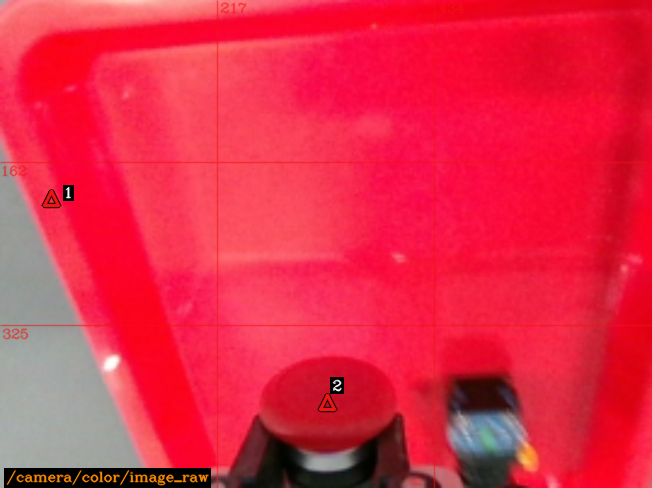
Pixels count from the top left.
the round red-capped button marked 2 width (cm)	3.8
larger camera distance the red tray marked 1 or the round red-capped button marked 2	red tray
